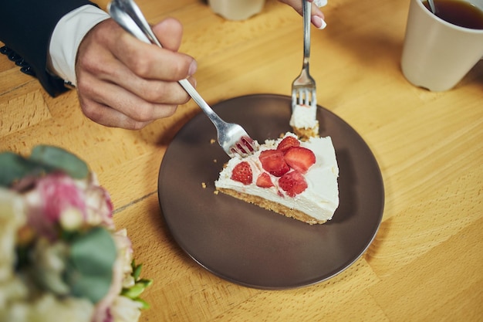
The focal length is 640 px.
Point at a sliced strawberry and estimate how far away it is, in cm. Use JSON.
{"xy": [299, 158], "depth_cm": 59.3}
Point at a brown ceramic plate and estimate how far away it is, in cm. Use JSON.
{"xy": [260, 228], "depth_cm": 58.6}
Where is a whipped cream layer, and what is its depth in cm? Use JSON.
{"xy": [315, 179], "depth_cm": 59.8}
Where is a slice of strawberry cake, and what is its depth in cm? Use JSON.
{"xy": [287, 177], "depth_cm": 59.6}
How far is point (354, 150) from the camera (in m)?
0.63
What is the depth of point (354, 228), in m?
0.58
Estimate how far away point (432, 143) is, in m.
0.66
